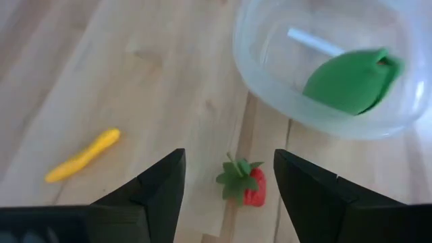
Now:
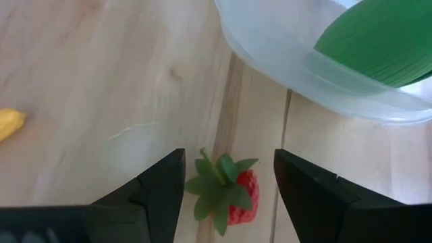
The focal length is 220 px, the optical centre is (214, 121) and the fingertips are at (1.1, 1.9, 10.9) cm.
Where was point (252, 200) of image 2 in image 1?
[261, 189]
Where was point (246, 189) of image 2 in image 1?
[256, 181]
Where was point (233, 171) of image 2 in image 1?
[247, 168]
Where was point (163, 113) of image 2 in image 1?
[203, 131]
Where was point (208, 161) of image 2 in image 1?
[232, 162]
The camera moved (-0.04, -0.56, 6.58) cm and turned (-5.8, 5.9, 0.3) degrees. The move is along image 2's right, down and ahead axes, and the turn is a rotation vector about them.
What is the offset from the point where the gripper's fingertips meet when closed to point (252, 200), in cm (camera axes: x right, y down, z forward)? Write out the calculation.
Same point in image 1: (261, 189)
Lens distortion: small
With the camera's turn undone = (261, 189) rotated by (5.8, -5.9, -0.3) degrees = (237, 164)
Parallax in y = 164 - 200 = -36 px
Pixels from centre = 164 - 121 = 43 px
Depth = (focal length · move down - pixels from centre · move ahead) / parallax = (220 · (-0.56) - 43 · 6.58) / (-36) = (-123.2 - 282.94) / (-36) = -406.14 / (-36) = 11.3 cm
Right of the camera = (x - centre x) · depth / focal length = (252 - 214) · 11.3 / 220 = 2.0 cm
Down from the camera = (y - centre y) · depth / focal length = (200 - 121) · 11.3 / 220 = 4.1 cm
From the fingertips = (right, down, depth) - fingertips = (2.0, 4.1, 11.3) - (1.1, 1.9, 10.9) = (0.9, 2.2, 0.4) cm
If I closed now, would that point be between the fingertips? no
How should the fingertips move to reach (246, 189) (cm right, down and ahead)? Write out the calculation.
Same point in image 1: (256, 181)
Lens distortion: small
With the camera's turn undone = (256, 181) rotated by (5.8, -5.9, -0.3) degrees = (232, 157)
Parallax in y = 157 - 189 = -32 px
Pixels from centre = 157 - 121 = 36 px
Depth = (focal length · move down - pixels from centre · move ahead) / parallax = (220 · (-0.56) - 36 · 6.58) / (-32) = (-123.2 - 236.88) / (-32) = -360.08 / (-32) = 11.3 cm
Right of the camera = (x - centre x) · depth / focal length = (246 - 214) · 11.3 / 220 = 1.6 cm
Down from the camera = (y - centre y) · depth / focal length = (189 - 121) · 11.3 / 220 = 3.5 cm
From the fingertips = (right, down, depth) - fingertips = (1.6, 3.5, 11.3) - (1.1, 1.9, 10.9) = (0.5, 1.6, 0.4) cm
If I closed now, would that point be between the fingertips? maybe
